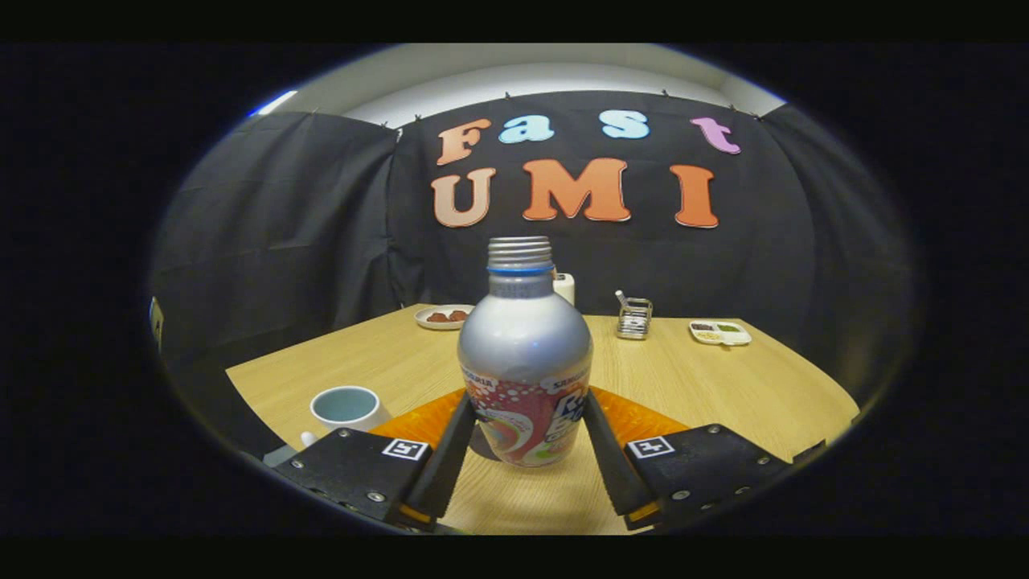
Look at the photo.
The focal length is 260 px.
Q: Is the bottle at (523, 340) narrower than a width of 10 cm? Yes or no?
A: yes
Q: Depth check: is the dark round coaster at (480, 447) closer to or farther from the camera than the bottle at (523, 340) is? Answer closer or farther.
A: farther
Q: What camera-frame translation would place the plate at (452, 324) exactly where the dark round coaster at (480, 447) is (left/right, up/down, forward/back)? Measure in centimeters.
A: right 15.0, down 10.4, back 46.5
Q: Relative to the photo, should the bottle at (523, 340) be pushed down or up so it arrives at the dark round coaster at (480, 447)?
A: down
